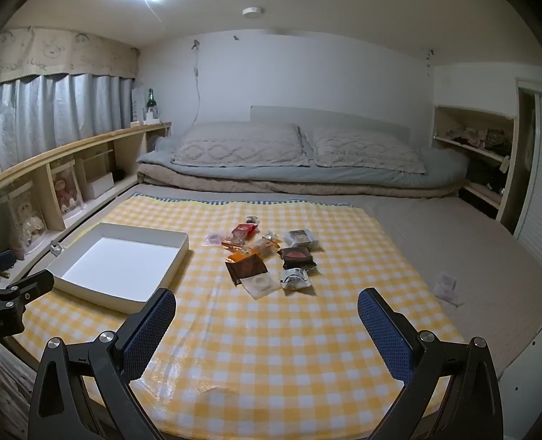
**What is the Euclidean distance between the yellow checked cloth @ <288, 349> and the white box @ <124, 263>?**
17.1 inches

**Please verify whether the lens is less than 8 inches from the yellow checked cloth @ <288, 349>.**
no

**How far away does the white box @ <124, 263> sit from the point where this was shot?**
17.9 inches

**How far is the surface at <206, 149> located from the surface at <325, 238>?**
29.8 inches

**If I'm looking through this camera, how far away is the surface at <362, 120>?**
50.2 inches

**Please tell me the depth of the surface at <214, 299> as seen from the camera.**
15.6 inches

